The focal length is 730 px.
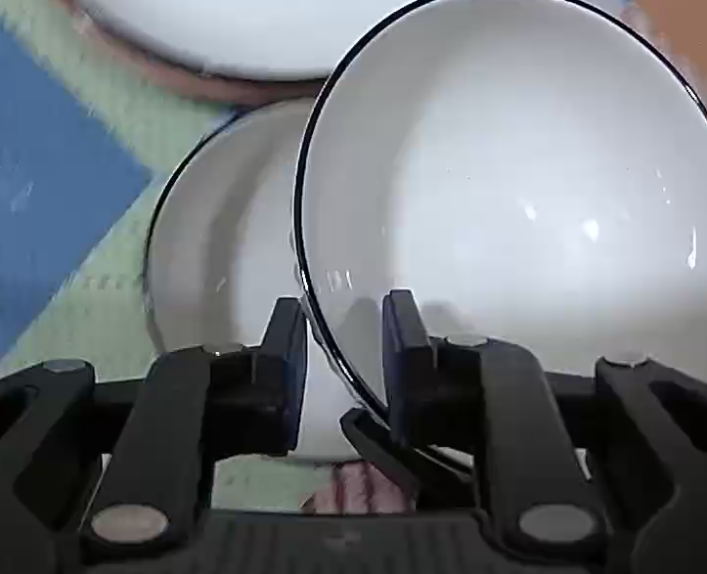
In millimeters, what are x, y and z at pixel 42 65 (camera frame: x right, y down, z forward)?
(-126, -85, 264)

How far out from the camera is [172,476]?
73 mm

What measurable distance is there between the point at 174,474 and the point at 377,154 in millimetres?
104

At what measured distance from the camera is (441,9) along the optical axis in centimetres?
15.2

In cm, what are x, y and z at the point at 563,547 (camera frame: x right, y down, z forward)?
(1.9, 2.5, 6.4)

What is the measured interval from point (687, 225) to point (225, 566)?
0.16 metres

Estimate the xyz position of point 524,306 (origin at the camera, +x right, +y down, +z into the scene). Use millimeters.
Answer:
(42, 6, 179)

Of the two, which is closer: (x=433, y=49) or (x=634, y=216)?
(x=433, y=49)

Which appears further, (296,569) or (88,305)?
(88,305)

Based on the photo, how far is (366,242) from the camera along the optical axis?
161 mm

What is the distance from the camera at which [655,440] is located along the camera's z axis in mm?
78

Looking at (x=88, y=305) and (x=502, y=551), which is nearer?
(x=502, y=551)

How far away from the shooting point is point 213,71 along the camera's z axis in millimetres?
238

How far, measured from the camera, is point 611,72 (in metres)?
0.17

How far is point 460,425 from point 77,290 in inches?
7.63

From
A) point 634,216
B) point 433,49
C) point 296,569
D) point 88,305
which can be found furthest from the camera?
point 88,305

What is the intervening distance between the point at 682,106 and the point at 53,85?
228mm

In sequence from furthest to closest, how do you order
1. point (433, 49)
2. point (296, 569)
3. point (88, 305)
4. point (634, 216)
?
point (88, 305)
point (634, 216)
point (433, 49)
point (296, 569)

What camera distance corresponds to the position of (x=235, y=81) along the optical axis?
24.4 cm

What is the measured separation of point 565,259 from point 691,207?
0.04m

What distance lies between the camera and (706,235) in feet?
0.57

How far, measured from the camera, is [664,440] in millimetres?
78

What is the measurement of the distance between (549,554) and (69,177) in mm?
246
